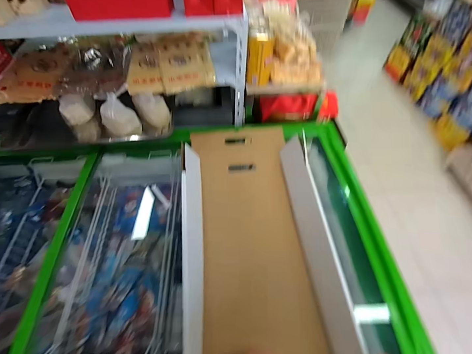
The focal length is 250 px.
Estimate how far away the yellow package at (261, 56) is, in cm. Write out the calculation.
Edges: (261, 33), (258, 86)
Physical size ≈ 18.0 cm
Size in pixels = √((261 − 258)² + (86 − 33)²) = 53 px
Distance from the camera = focal length × physical size / size in pixels = 250 × 18.0 / 53 = 84.9 cm
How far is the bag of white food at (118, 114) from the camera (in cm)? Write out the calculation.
Edges: (106, 93), (132, 136)
Physical size ≈ 17.9 cm
Size in pixels = √((132 − 106)² + (136 − 93)²) = 50 px
Distance from the camera = focal length × physical size / size in pixels = 250 × 17.9 / 50 = 89.5 cm
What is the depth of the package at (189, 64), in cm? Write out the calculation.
Edges: (178, 34), (189, 91)
Physical size ≈ 21.7 cm
Size in pixels = √((189 − 178)² + (91 − 34)²) = 58 px
Distance from the camera = focal length × physical size / size in pixels = 250 × 21.7 / 58 = 93.5 cm
